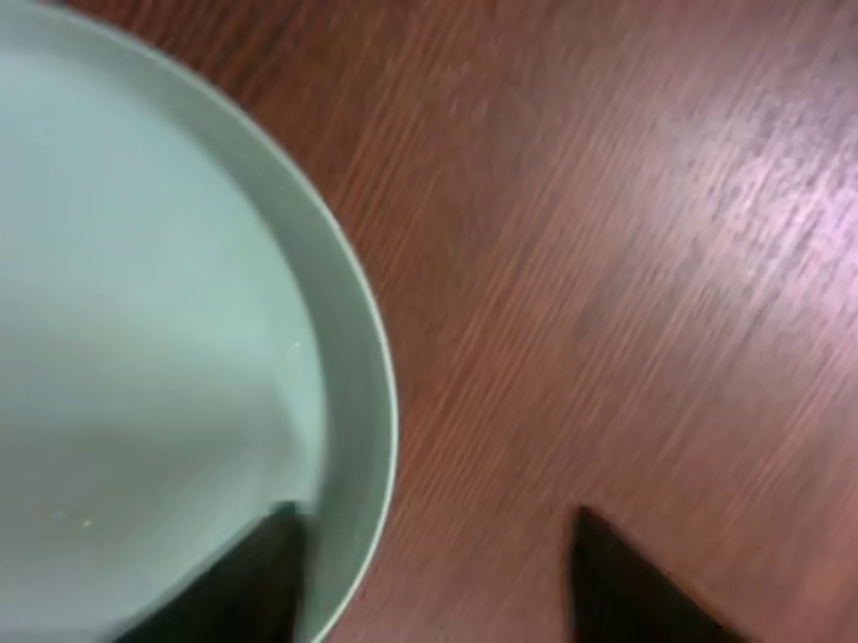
would 3cm of forward travel leave the gripper short of the mint plate seen at x=63, y=340
True or false?
true
Tell me the horizontal and vertical moves to align the end effector with the mint plate seen at x=63, y=340. I need it in cm. A rough figure will do. Digits only. Count right and up as positive.
-10, 0
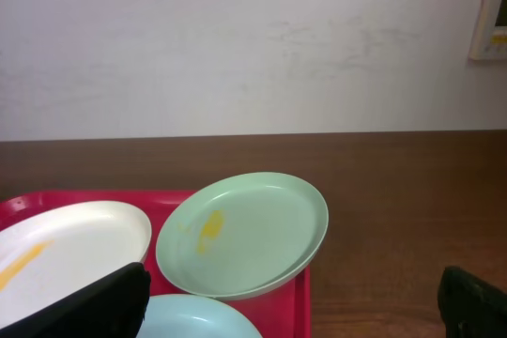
would 9cm of forward travel leave the gripper short of the white plate seen at x=66, y=245
True or false?
true
Tell me the horizontal and vertical moves to align the end effector with the blue plate seen at x=197, y=318. I need it in cm. A rough figure will do. Digits only. Count right and up as positive.
-8, -15
